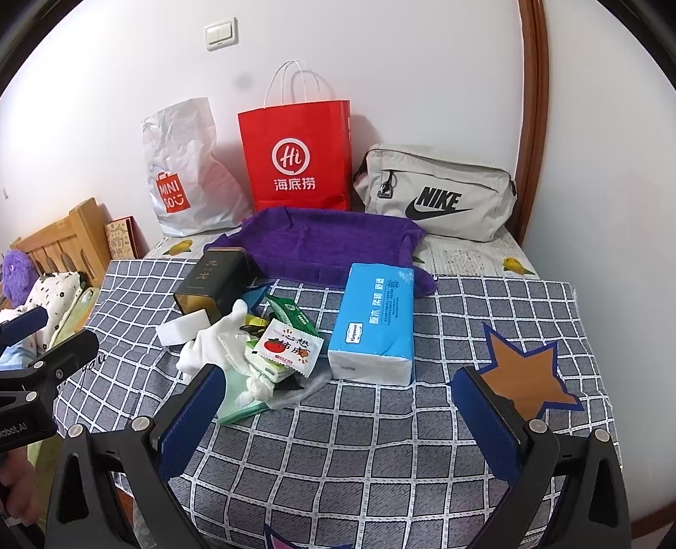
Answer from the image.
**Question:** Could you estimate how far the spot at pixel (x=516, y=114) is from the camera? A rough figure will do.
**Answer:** Approx. 515mm

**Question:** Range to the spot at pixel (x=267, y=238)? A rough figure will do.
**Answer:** Approx. 555mm

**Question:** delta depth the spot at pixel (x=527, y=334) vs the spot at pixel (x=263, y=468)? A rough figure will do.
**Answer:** Approx. 113mm

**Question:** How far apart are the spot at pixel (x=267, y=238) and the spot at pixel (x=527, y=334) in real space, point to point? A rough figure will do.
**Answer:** Approx. 516mm

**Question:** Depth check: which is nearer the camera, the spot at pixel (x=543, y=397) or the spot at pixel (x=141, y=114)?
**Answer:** The spot at pixel (x=543, y=397)

